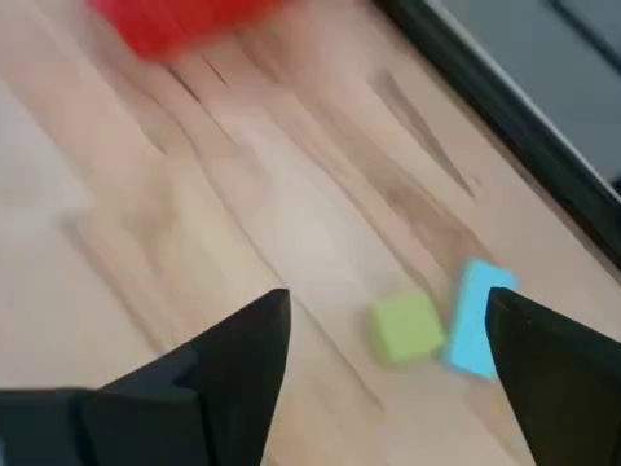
1. Would the light blue block seen at (467, 355) be right of centre in a horizontally flipped copy of this image?
no
2. In the camera's view, which way, left or right, should the light blue block seen at (467, 355) be pushed to move it toward the gripper?
left
